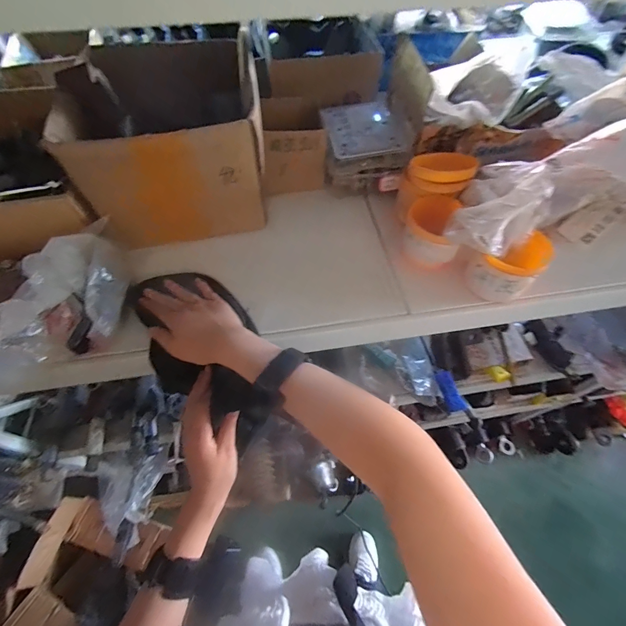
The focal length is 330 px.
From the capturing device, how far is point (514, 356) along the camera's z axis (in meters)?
0.77

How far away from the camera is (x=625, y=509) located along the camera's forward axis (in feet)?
3.89

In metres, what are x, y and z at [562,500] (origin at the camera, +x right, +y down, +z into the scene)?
(0.940, 0.707, 1.246)

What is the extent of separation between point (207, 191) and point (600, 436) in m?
1.69

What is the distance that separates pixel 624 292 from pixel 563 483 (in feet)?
3.81

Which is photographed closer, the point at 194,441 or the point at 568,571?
the point at 194,441

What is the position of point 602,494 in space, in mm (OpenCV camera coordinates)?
(1068, 670, 1223)

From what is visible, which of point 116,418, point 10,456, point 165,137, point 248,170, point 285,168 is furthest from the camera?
point 116,418

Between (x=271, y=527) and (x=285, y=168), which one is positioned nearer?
(x=285, y=168)

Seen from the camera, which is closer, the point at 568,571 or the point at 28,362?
the point at 28,362

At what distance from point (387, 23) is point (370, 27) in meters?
0.04

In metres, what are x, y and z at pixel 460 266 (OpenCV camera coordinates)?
(0.193, -0.062, 0.435)

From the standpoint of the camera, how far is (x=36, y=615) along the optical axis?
0.89m

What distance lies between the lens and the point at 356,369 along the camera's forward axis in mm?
746

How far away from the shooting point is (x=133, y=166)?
0.38 m

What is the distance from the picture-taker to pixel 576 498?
123.8cm

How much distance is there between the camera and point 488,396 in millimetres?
1003

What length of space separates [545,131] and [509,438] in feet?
4.03

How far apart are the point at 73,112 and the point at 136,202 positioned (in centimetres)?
12.1

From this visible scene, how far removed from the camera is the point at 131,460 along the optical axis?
2.735 ft

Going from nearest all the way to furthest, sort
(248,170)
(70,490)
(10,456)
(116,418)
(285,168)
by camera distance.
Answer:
(248,170), (285,168), (10,456), (116,418), (70,490)

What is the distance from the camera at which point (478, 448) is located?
1.31 metres

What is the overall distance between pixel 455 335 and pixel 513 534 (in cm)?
100.5
